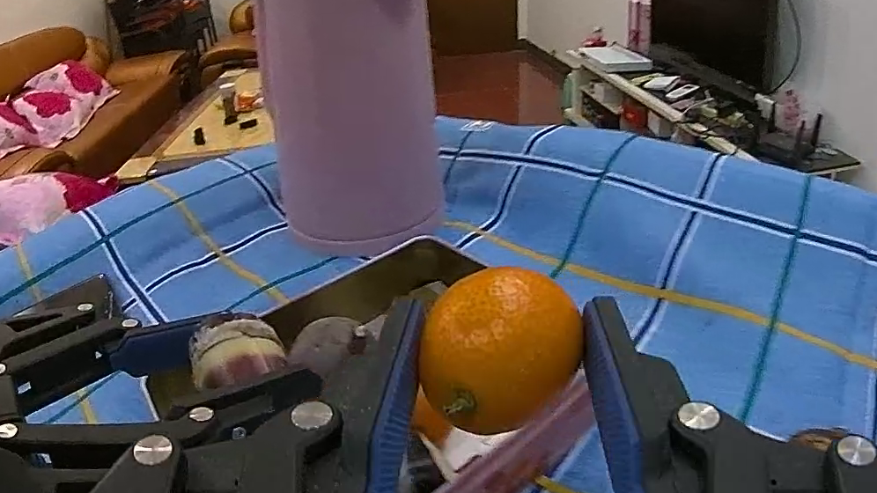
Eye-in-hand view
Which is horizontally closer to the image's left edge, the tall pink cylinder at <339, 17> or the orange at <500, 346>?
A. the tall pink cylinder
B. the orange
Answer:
A.
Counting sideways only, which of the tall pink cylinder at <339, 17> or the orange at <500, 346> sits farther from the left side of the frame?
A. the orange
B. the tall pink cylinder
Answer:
A.
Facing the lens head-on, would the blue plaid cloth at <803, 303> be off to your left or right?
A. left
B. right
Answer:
A.
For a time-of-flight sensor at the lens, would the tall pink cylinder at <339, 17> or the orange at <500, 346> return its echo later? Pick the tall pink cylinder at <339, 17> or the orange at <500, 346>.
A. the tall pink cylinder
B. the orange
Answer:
A.
